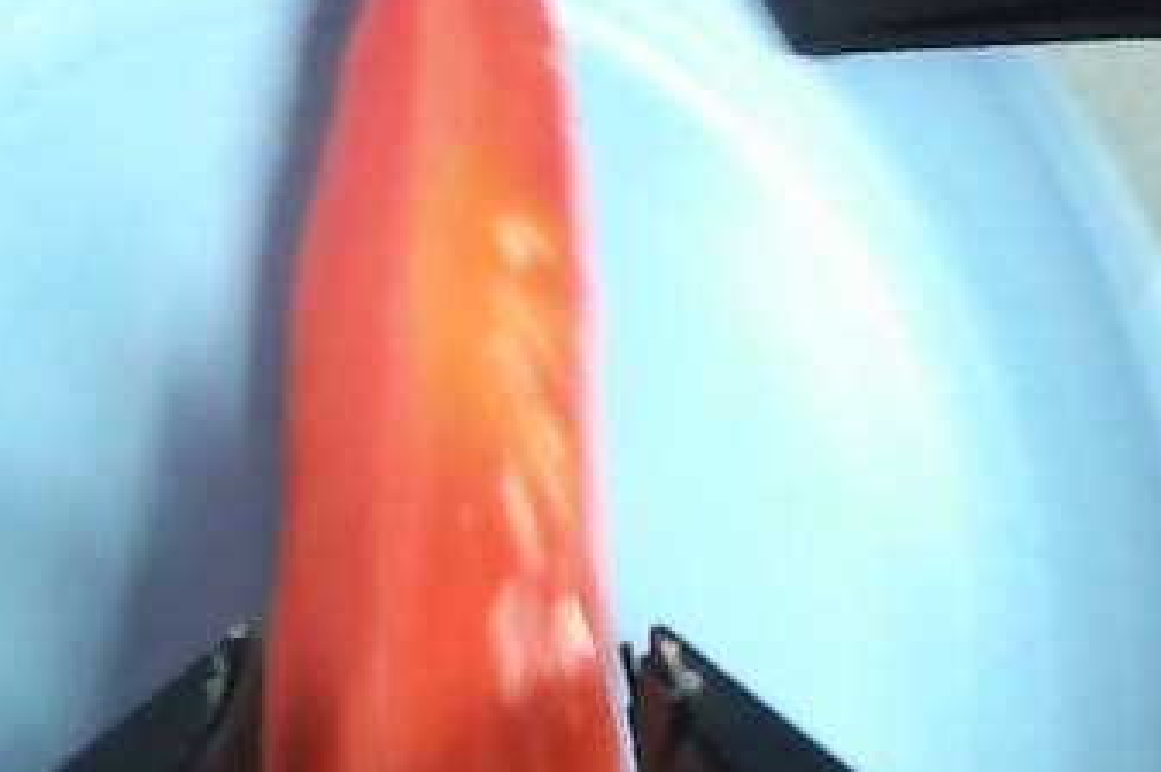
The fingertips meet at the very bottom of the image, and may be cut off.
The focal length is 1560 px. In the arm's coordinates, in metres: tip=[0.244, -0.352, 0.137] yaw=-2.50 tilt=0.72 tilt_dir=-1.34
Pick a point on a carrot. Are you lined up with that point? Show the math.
Carrot: at (432, 677)
Going straight down, the gripper lands at: (383, 758)
Gap right in the picture ≈ 0.005 m
Gap up in the picture ≈ 0.008 m
Picture right, in the arm's axes = (cos(yaw), sin(yaw)) = (cos(-2.50), sin(-2.50)) = (-0.801, -0.598)
Picture up, in the arm's axes = (-sin(yaw), cos(yaw)) = (0.598, -0.801)
Move = gap right × picture right + gap up × picture up = 0.005 × (-0.801, -0.598) + 0.008 × (0.598, -0.801) = (0.001, -0.009) m
Target = tip + move = (0.244, -0.352) + (0.001, -0.009) = (0.245, -0.361) m
Distance to move = √(0.001² + (-0.009)²) = 0.009 m
Lined up (within 0.02 m)? 0.009 < 0.02, so yes
